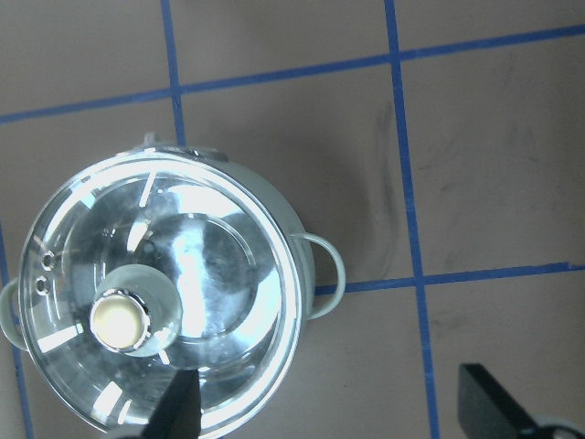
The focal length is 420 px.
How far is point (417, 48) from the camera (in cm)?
44.2
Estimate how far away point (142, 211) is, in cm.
38.1
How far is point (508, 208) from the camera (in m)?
0.441
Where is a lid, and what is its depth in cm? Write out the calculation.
Pixel: (157, 209)
Edges: (20, 279), (301, 300)
Size in pixels = √((301 − 20)² + (300 − 279)²) = 282 px
True size ≈ 23.9 cm
Depth = focal length × true size ÷ size in pixels = 420 × 23.9 ÷ 282 = 35.6 cm
